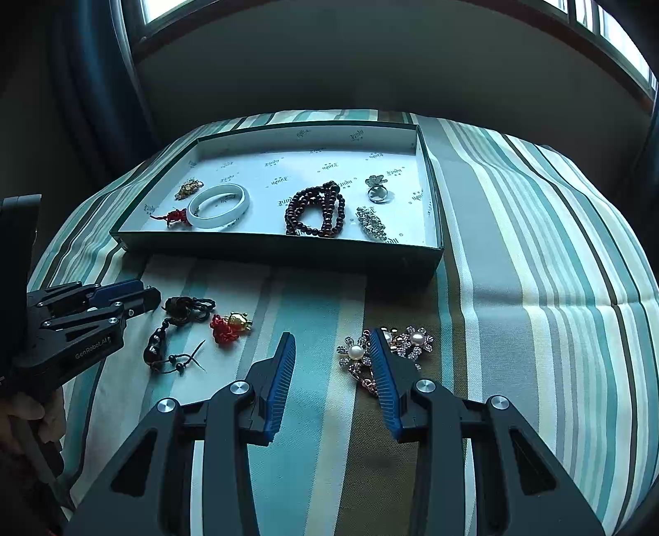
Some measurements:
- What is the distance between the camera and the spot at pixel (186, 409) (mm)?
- Looks like 68 millimeters.
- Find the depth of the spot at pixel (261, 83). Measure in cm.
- 60.5 centimeters or so.
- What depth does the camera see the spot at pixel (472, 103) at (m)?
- The spot at pixel (472, 103) sits about 0.529 meters away.
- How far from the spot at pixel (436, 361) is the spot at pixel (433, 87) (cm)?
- 72.6 centimeters or so.
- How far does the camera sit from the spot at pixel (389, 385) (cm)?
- 8.0 centimeters or so.
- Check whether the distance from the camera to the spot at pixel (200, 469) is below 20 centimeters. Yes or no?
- Yes.
